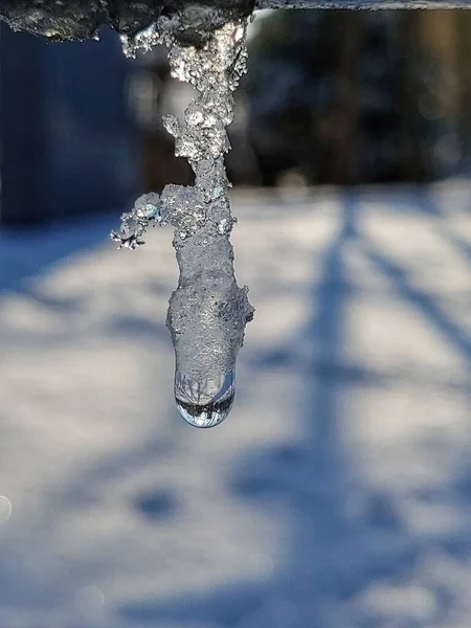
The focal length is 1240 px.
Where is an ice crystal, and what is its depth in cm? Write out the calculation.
Position in the image: (199, 225)
Opposite edges: (196, 49), (205, 426)
Apparent span = sqrt((205 - 196)^2 + (426 - 49)^2) = 377 px
True span ≈ 3.1 cm
Depth = focal length * true span / apparent span = 1240 * 3.1 / 377 = 10.2 cm
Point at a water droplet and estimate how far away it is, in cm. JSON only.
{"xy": [204, 399], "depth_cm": 10.7}
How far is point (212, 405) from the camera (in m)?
0.108
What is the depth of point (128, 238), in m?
0.103
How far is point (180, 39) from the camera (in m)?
0.092
